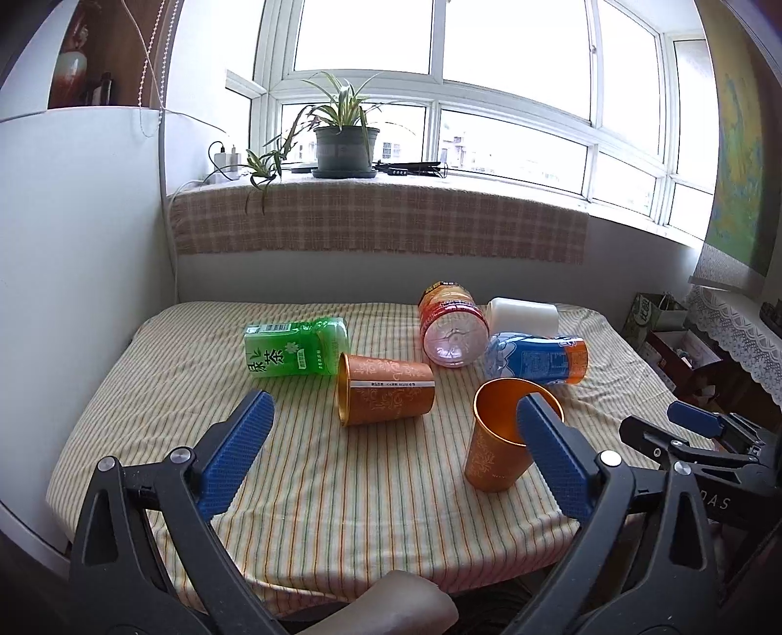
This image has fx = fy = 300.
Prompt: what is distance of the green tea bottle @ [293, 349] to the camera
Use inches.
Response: I'd estimate 12.0 in.

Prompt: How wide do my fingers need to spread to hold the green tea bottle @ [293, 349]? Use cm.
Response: Around 6.0 cm, I'd say.

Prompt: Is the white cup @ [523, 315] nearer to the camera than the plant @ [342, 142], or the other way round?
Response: The closer one is the white cup.

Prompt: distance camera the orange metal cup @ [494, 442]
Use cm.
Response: It's 17.9 cm away.

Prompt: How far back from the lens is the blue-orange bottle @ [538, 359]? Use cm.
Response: 30.1 cm from the camera.

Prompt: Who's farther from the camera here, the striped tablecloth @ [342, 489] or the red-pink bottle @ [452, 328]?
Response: The red-pink bottle is more distant.

